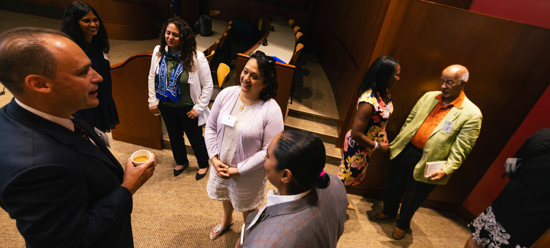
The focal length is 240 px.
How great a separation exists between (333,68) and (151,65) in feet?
11.9

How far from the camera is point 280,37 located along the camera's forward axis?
190 inches

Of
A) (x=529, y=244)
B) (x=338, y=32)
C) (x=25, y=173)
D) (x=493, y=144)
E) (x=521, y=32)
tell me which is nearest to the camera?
(x=25, y=173)

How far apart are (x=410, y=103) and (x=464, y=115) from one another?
509 millimetres

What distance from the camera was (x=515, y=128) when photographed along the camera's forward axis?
92.2 inches

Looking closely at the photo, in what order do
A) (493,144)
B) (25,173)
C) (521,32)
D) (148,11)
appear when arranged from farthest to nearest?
1. (148,11)
2. (493,144)
3. (521,32)
4. (25,173)

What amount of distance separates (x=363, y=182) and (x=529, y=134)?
1.65 m

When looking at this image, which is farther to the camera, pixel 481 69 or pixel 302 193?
pixel 481 69

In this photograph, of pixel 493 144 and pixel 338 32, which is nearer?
pixel 493 144

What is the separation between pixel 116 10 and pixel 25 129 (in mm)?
6751

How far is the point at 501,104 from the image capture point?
2.26 metres

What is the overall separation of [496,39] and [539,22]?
0.70 metres

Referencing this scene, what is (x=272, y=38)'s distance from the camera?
4660mm

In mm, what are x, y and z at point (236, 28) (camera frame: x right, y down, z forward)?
(-1031, -2606, 6379)

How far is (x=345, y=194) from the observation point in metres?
1.04

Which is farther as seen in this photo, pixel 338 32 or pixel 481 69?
pixel 338 32

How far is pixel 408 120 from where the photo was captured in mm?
2273

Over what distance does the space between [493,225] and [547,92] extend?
4.91 ft

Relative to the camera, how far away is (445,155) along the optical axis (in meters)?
2.02

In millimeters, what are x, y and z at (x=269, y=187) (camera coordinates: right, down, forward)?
(-71, 764, 2807)

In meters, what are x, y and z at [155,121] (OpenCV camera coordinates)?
(-1.43, -0.03, 2.81)

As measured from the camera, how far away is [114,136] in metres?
3.06

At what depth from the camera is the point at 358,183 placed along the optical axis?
2.30 m
